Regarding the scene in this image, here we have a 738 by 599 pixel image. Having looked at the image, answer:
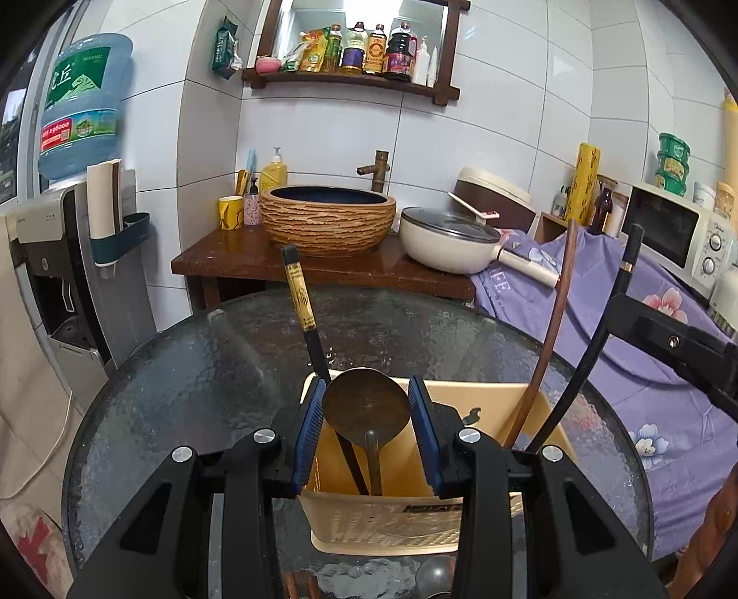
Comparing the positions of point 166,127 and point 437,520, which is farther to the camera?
point 166,127

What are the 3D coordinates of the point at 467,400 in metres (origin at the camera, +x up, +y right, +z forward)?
(-0.054, 0.059, 0.157)

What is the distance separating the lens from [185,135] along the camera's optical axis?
519 millimetres

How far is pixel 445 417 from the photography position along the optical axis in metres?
0.090

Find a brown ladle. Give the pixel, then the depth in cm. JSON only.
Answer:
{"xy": [365, 405], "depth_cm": 11.4}

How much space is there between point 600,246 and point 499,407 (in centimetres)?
92.6

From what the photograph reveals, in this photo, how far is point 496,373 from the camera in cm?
40.3

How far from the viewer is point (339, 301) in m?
0.531

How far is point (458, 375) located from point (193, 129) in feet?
2.826

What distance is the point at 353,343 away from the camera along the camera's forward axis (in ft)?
1.394

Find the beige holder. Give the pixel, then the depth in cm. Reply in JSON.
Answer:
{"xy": [544, 405], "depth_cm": 14.3}

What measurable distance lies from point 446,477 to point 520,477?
22mm

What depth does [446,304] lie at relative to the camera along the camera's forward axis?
22.75 inches

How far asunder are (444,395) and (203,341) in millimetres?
365

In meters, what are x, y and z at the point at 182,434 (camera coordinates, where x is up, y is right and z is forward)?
(-0.136, -0.202, 0.237)

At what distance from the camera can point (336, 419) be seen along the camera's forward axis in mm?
112

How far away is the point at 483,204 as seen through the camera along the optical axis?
2.606 ft

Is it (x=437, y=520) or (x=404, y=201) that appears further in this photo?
(x=404, y=201)

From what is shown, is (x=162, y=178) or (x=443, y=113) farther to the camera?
(x=443, y=113)
